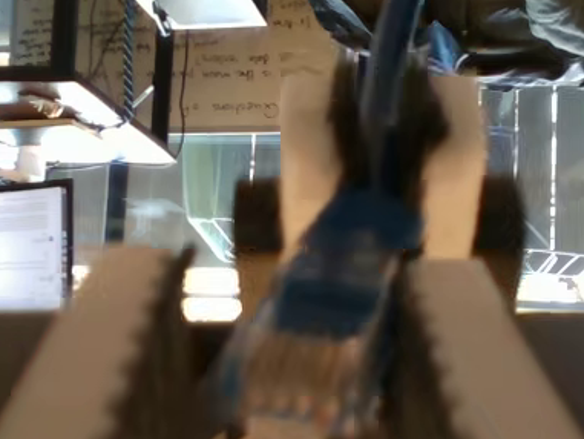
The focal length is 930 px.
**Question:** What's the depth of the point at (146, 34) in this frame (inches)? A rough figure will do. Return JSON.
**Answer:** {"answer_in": 87}

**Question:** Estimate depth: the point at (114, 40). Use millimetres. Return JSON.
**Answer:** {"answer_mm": 2033}

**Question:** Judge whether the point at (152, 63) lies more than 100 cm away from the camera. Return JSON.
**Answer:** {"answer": true}

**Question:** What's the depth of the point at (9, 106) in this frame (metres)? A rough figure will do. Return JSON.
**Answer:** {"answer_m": 1.77}

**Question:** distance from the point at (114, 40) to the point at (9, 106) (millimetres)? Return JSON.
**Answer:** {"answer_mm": 350}

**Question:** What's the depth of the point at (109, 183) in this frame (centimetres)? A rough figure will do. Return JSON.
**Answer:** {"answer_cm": 275}

